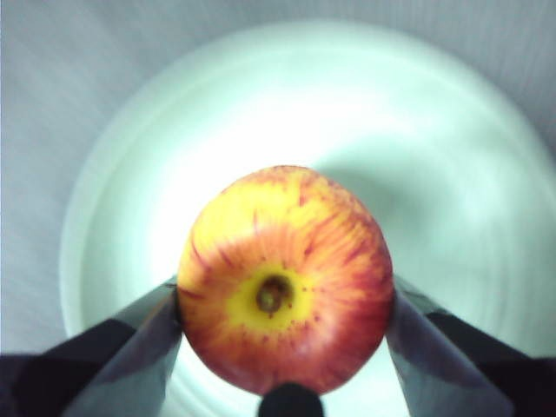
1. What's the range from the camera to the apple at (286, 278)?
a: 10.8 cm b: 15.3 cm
a: 10.8 cm
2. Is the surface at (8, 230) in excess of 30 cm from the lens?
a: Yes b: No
b: No
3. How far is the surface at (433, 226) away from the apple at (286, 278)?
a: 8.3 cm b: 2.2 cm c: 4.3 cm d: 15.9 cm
a: 8.3 cm
